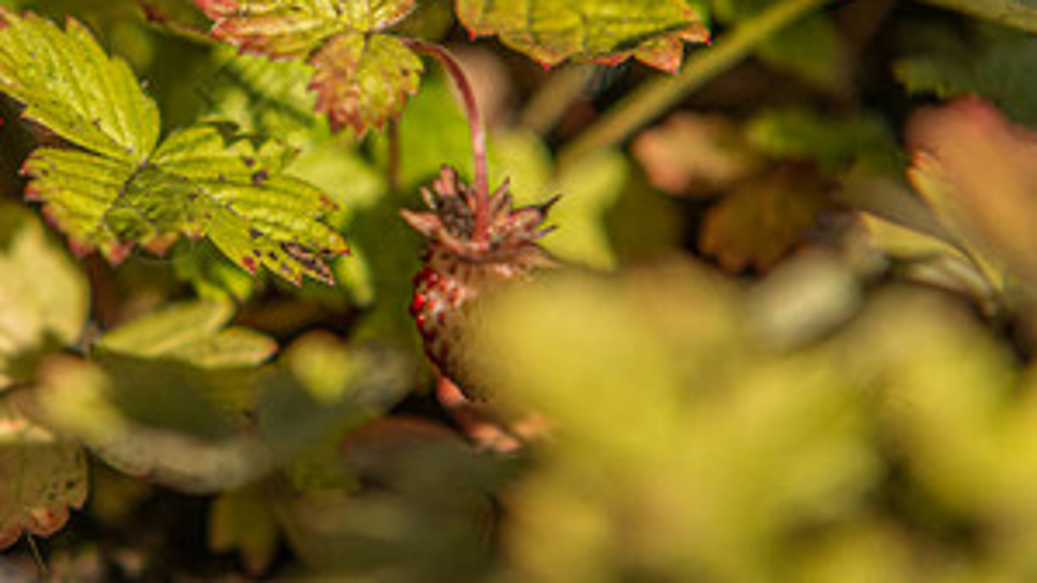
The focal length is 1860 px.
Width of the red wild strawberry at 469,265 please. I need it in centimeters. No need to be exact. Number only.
1
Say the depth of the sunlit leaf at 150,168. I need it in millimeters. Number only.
131
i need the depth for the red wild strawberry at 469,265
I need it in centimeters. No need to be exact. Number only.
13
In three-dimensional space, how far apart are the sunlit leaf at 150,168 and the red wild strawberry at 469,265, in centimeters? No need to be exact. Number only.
2
